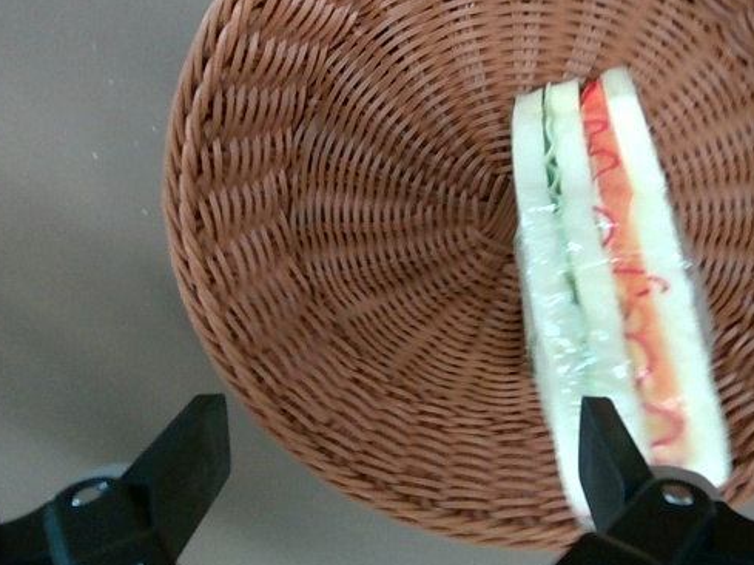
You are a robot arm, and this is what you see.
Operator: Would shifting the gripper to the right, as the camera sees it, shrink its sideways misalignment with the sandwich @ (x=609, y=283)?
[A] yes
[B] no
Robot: [A] yes
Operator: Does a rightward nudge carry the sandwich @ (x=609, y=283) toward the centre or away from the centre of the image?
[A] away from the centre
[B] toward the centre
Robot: [A] away from the centre
